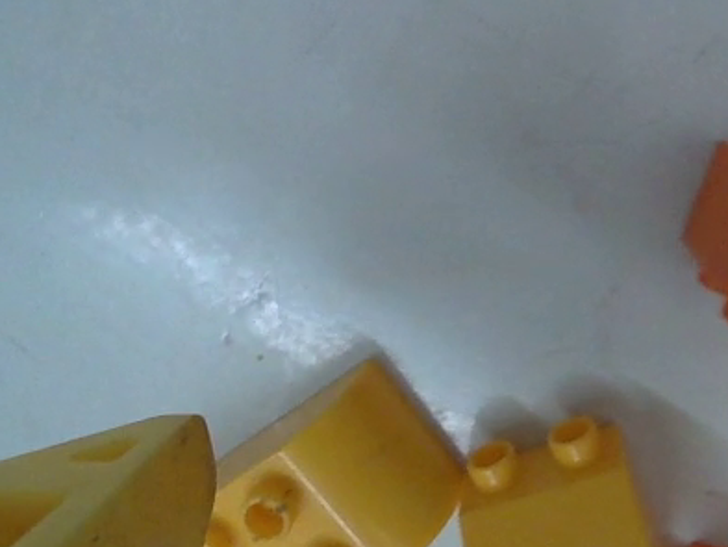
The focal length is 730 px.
If this photo were rotated 90 degrees clockwise, would the rounded yellow brick near (313, 508) end up above or below the small yellow brick near (564, 536)? above
If the image were rotated 180 degrees, which side of the small yellow brick near (564, 536) would the rounded yellow brick near (313, 508) be on, left or right? right
